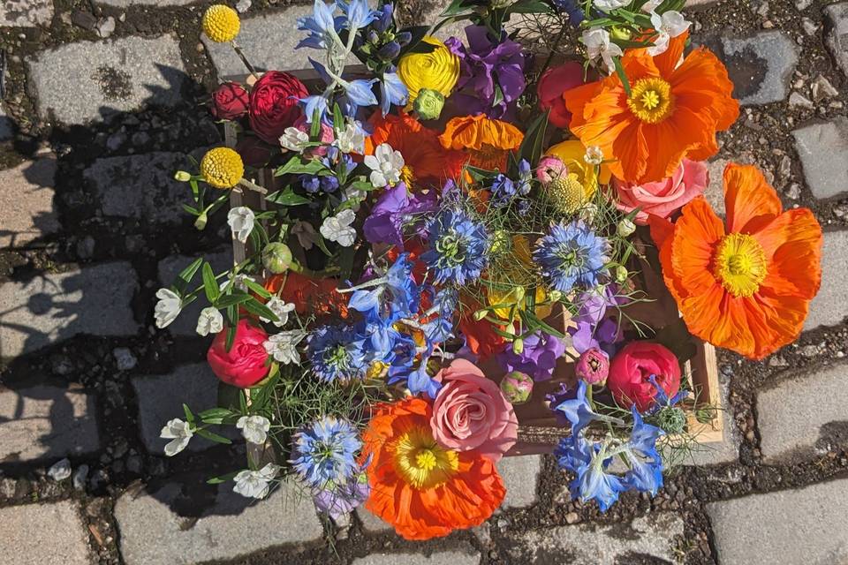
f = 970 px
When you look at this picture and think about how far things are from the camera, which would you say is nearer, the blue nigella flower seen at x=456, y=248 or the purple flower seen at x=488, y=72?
the blue nigella flower
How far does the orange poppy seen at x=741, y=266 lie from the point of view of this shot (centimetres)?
Approximately 55.2 centimetres.
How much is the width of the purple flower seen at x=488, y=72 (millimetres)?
Maybe 54 millimetres.
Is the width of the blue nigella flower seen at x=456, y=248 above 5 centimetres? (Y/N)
N
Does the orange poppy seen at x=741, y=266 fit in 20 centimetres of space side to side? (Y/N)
Y
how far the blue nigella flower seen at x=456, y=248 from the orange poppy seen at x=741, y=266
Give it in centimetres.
18.6 centimetres
